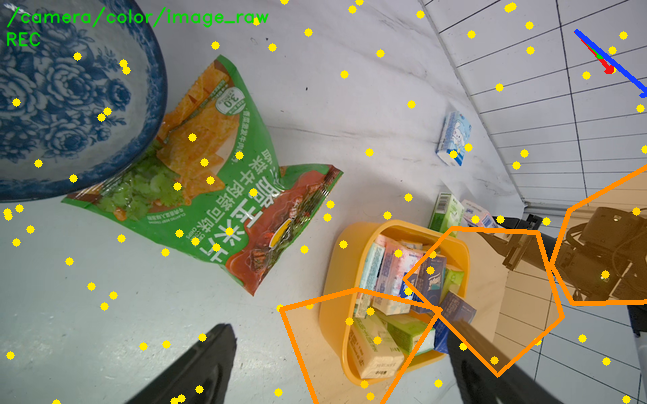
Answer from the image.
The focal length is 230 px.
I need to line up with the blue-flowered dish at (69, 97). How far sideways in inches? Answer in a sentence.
Taken left-right from the claw, the blue-flowered dish at (69, 97) is located 6.4 in to the left.
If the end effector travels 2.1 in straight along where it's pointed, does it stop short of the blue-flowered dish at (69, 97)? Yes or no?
yes
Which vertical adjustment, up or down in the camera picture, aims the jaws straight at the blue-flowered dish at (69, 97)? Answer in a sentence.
Per the wrist feed, pointing the jaws at the blue-flowered dish at (69, 97) needs a move up.
